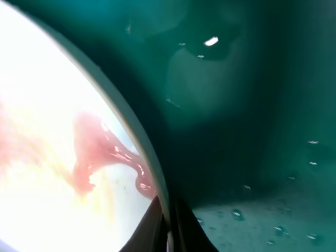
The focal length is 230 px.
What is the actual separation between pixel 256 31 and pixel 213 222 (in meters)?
0.076

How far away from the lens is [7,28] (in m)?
0.088

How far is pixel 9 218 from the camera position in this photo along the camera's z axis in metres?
0.134

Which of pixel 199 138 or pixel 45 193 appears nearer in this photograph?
pixel 199 138

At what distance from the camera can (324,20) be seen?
5.9 cm

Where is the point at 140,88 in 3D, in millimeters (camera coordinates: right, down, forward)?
(-10, -14, 82)

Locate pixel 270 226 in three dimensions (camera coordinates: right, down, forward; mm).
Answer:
(40, 40, 89)

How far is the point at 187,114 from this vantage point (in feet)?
0.267

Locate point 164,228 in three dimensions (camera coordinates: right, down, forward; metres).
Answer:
(-0.001, 0.034, 0.076)

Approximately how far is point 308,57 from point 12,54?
10.7cm

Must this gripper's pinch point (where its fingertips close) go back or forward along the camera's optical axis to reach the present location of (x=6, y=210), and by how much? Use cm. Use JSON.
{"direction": "forward", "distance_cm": 3.8}

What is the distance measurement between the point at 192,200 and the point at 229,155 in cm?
2.7

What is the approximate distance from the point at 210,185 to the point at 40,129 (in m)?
0.077

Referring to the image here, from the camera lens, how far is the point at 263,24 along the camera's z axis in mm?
64

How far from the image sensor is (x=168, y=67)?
0.077 m

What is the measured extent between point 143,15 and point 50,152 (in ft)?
0.241

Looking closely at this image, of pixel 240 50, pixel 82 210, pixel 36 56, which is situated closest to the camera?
pixel 240 50

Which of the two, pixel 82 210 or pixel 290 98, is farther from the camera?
pixel 82 210

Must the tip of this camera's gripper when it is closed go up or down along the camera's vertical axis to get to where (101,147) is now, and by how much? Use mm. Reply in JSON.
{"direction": "up", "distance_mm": 26}

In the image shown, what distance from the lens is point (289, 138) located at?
7.4 centimetres

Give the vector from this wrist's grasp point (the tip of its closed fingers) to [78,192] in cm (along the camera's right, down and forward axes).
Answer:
(-4.3, -0.3, 1.4)

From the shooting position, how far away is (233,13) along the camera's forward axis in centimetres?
6.5

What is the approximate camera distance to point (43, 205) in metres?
0.121

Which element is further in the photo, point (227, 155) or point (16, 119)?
point (16, 119)

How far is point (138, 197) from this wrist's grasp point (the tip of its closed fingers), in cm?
1.4

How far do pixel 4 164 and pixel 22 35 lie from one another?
70 mm

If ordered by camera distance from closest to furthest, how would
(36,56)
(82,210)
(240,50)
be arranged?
(240,50) → (36,56) → (82,210)
